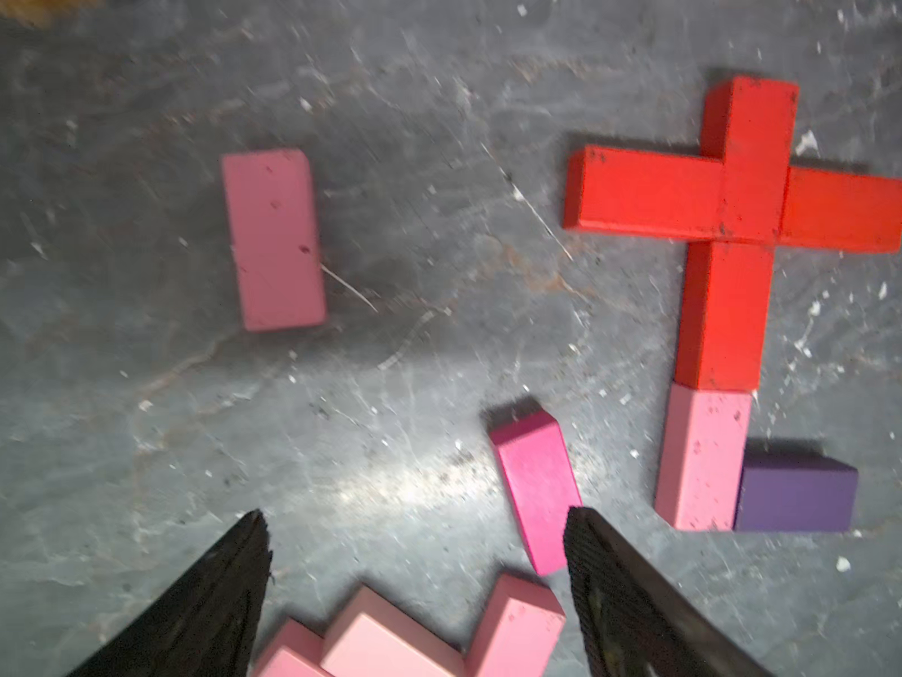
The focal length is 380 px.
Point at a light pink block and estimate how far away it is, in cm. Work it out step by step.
Pixel: (273, 237)
Endpoints: (232, 244), (317, 234)
Span in pixels = sqrt((317 - 232)^2 + (244 - 234)^2) = 86 px
Real span ≈ 3.1 cm
Distance from the camera = focal length * real span / span in pixels = 380 * 3.1 / 86 = 13.7 cm
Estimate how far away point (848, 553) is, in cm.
19.8
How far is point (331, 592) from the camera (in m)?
0.172
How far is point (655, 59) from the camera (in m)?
0.162
